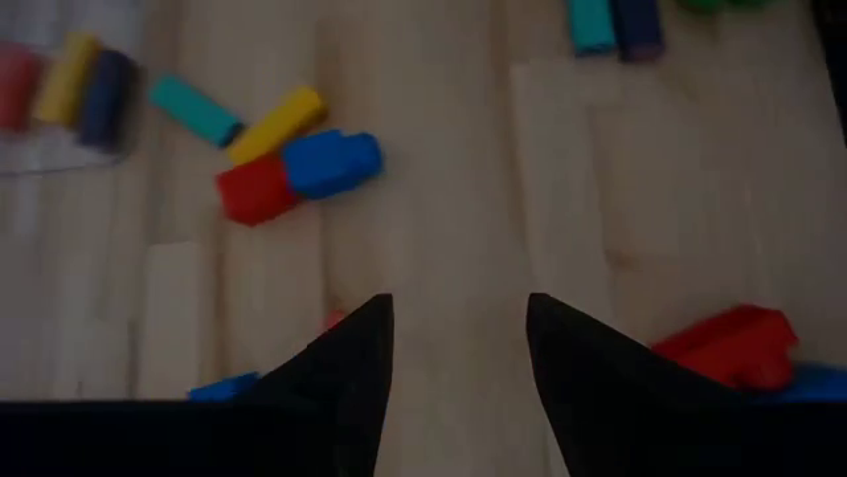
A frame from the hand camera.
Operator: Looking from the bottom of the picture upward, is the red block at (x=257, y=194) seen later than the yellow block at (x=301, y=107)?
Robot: no
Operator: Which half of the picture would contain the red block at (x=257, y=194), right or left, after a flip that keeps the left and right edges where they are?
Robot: left
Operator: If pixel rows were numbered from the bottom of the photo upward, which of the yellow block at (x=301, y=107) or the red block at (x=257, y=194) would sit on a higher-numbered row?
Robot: the yellow block
